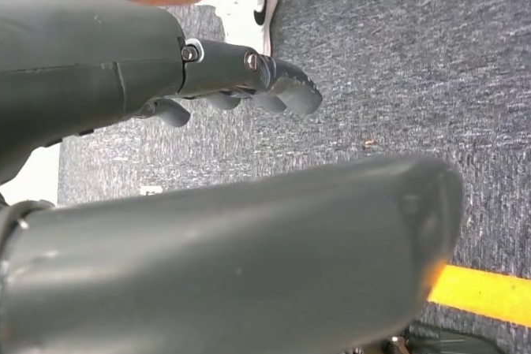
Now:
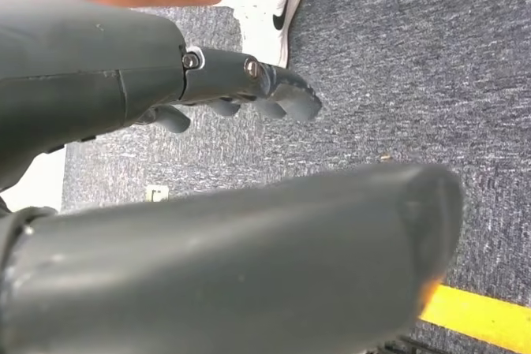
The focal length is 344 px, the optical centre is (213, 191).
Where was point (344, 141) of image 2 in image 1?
[329, 129]
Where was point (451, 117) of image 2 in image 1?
[429, 99]
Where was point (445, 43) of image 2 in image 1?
[419, 28]
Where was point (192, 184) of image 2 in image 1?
[185, 183]
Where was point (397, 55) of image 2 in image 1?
[375, 43]
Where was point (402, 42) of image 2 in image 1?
[379, 30]
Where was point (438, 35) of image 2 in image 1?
[412, 21]
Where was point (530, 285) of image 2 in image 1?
[512, 255]
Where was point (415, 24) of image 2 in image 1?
[390, 12]
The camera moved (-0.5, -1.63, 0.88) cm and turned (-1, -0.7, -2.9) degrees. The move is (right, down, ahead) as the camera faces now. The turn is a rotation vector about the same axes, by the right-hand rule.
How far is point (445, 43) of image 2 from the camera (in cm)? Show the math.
In image 1: (419, 28)
Lens distortion: small
With the camera's turn undone = (419, 28) rotated by (1, 0.7, 2.9) degrees = (435, 30)
Shift in y = 30 - 43 = -13 px
Pixels from centre = 30 - 191 = -161 px
Depth = (focal length * move down - pixels from centre * move ahead) / shift = (344 * (-1.63) - (-161) * 0.88) / (-13) = (-560.72 - (-141.68)) / (-13) = -419.04 / (-13) = 32.2 cm
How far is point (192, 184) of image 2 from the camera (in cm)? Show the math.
In image 1: (185, 183)
Lens distortion: small
With the camera's turn undone = (185, 183) rotated by (1, 0.7, 2.9) degrees = (190, 176)
Shift in y = 176 - 184 = -8 px, too small to triangulate
Estimated depth ~ 56.3 cm
